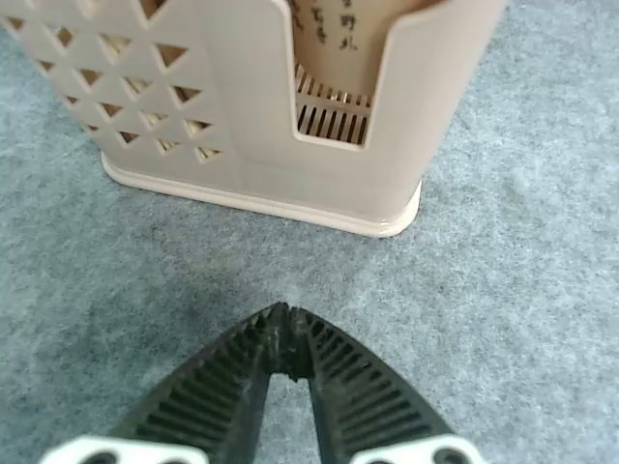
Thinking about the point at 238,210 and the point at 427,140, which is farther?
the point at 238,210

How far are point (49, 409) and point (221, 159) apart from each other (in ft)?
0.35

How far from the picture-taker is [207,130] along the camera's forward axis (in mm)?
148

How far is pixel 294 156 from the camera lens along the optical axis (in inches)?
5.91

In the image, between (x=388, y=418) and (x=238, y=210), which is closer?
(x=388, y=418)

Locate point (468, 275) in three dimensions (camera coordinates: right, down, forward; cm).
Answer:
(6.1, 1.8, 18.1)

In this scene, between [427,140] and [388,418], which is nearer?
[388,418]

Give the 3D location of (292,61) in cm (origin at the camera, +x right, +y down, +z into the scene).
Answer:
(-0.8, -4.5, 11.5)

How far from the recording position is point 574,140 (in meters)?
0.21

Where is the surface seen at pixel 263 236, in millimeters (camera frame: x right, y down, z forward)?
(-24, 2, 185)

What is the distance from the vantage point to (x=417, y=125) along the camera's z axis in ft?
0.41

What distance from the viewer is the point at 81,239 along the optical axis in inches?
7.16

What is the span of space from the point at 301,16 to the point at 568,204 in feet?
0.49

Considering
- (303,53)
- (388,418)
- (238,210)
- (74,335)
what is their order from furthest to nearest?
(238,210) > (74,335) > (303,53) > (388,418)

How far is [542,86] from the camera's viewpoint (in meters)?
0.23

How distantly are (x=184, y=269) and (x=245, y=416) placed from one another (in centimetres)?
10.2

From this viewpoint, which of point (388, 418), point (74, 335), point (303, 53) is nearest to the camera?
point (388, 418)

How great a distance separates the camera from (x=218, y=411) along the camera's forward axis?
85 mm

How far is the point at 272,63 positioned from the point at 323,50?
0.55 inches

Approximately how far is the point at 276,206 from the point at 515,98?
138 millimetres

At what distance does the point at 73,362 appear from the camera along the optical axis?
16.0 cm

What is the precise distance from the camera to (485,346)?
168 mm

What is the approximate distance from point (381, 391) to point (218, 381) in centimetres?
3.5
